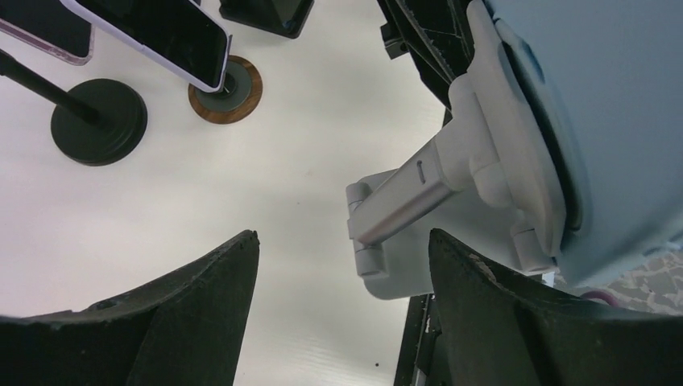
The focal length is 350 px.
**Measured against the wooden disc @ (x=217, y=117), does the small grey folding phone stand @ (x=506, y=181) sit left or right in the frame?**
right

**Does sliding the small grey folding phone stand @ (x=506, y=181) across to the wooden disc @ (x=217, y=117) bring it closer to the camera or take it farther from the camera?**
farther

